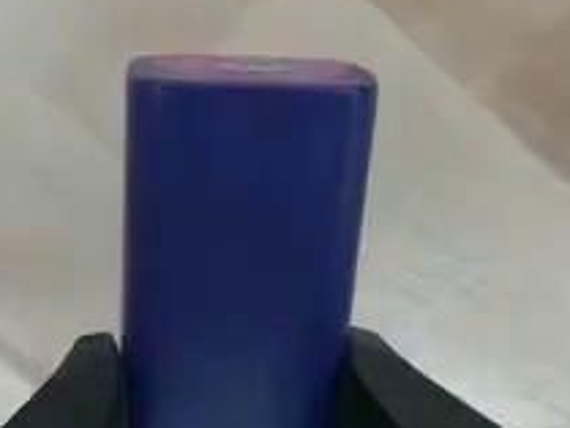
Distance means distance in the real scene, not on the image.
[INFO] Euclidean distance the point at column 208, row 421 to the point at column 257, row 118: 3.5 centimeters
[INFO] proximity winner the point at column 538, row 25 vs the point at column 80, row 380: The point at column 80, row 380
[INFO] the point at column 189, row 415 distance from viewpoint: 10.0 centimeters
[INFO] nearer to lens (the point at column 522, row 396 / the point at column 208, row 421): The point at column 208, row 421
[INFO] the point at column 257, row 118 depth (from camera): 9.1 centimeters
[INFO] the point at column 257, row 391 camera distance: 10.0 centimeters
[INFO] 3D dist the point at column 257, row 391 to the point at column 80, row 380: 2.2 centimeters
